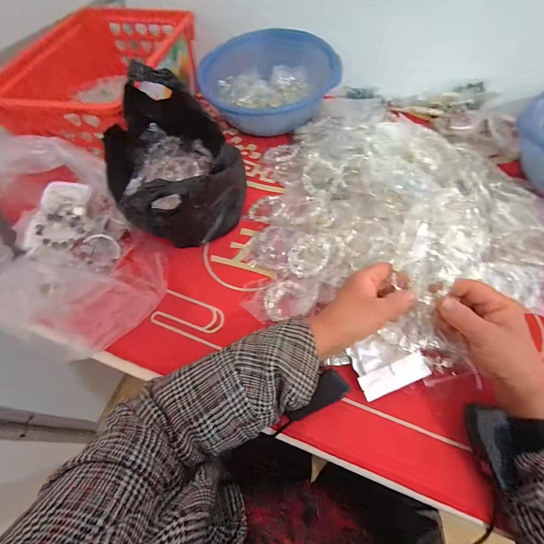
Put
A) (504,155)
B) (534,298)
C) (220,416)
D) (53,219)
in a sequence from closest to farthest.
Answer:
(220,416)
(534,298)
(53,219)
(504,155)

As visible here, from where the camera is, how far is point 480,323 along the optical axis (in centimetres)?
28.0

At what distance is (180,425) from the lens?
26.0 cm

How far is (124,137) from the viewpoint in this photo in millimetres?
409

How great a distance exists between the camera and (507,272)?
1.227ft

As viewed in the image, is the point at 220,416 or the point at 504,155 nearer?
the point at 220,416

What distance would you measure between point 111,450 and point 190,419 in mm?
64

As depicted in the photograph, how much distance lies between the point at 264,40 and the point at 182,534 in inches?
27.06

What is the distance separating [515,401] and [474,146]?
0.46 meters

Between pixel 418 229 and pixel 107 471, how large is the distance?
39.7 cm

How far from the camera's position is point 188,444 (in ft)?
0.86

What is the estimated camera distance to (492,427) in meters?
0.26

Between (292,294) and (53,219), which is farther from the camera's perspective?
(53,219)

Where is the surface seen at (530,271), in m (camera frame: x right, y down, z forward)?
(0.341, -0.001, 0.374)

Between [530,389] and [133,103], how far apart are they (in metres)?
0.54

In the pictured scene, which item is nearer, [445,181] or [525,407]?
[525,407]

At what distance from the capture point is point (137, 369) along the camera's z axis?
1.257ft

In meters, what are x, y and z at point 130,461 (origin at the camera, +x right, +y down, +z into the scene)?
(-0.112, 0.150, 0.224)

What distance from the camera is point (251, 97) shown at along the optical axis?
528mm

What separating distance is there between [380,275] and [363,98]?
464 mm

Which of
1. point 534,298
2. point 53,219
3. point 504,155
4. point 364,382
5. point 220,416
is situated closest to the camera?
point 220,416

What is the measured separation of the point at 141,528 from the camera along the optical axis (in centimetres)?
18.5

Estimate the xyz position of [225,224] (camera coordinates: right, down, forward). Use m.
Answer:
(-0.073, -0.074, 0.446)
